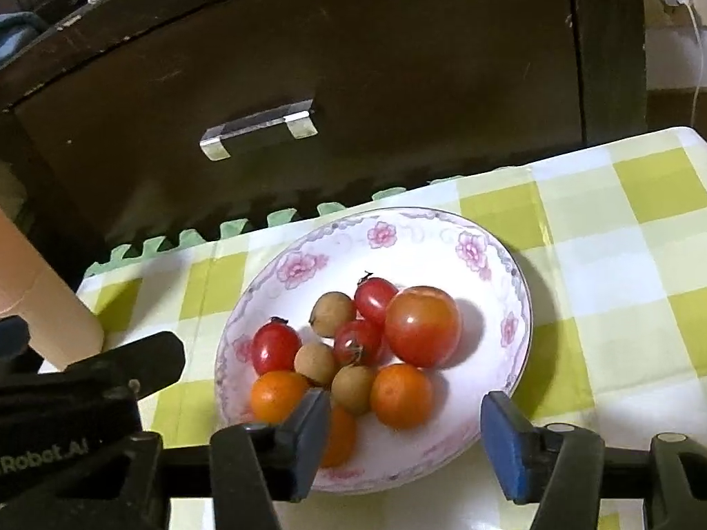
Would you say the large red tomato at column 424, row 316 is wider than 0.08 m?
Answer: no
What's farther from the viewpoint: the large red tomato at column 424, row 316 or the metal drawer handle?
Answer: metal drawer handle
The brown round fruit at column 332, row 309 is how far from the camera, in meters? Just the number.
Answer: 0.300
